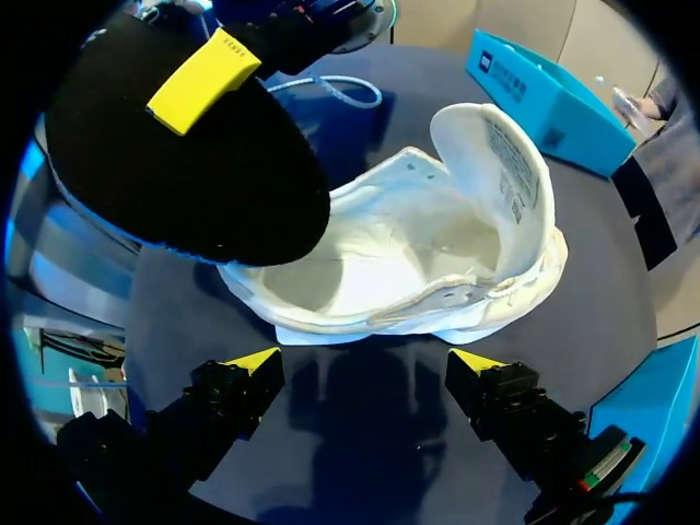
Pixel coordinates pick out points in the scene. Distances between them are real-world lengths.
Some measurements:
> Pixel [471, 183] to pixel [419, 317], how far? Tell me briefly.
roughly 3.0 in
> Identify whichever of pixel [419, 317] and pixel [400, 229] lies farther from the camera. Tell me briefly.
That's pixel [400, 229].
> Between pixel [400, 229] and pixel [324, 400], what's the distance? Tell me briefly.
Looks like 6.1 in.
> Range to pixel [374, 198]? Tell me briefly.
About 5.5 in.
